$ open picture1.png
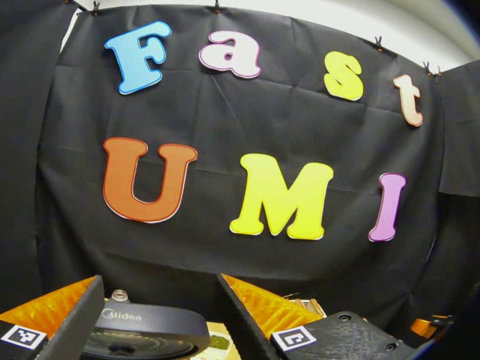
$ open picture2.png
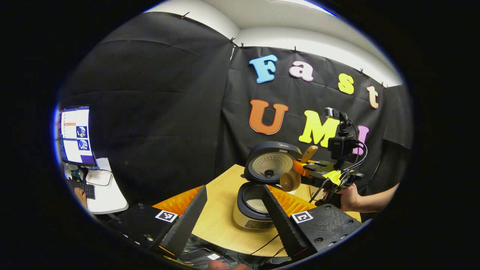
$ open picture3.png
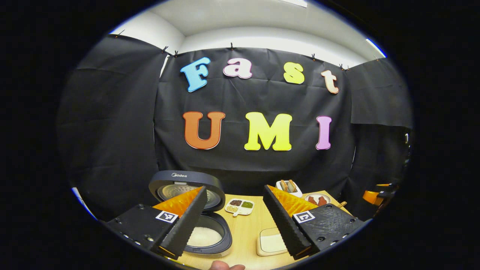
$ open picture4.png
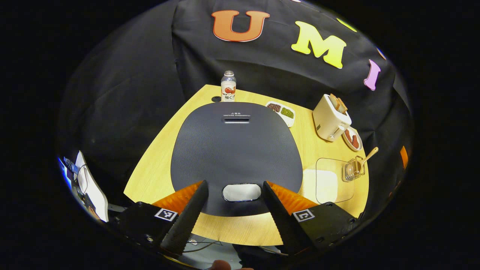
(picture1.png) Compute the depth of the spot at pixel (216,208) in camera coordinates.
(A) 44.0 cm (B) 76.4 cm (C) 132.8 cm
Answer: (B)
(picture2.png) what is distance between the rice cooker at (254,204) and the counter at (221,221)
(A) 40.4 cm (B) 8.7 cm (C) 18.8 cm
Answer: (C)
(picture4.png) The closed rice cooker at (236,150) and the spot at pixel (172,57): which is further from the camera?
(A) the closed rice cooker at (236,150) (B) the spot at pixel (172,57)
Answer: (B)
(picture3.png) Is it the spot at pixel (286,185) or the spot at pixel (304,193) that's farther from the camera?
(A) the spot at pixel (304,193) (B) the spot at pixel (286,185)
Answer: (A)
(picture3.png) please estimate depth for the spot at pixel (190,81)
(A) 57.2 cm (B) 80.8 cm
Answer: (B)
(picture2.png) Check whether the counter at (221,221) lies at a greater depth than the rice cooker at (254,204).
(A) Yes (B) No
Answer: (B)
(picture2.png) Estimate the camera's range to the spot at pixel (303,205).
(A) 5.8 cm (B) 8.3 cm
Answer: (B)
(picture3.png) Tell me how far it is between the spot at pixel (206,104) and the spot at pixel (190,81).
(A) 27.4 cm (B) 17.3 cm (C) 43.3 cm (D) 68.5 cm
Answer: (A)
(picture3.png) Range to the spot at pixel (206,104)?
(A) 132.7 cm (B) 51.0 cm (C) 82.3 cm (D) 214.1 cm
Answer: (C)
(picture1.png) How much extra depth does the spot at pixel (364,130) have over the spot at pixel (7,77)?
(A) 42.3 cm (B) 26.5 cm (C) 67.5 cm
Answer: (A)
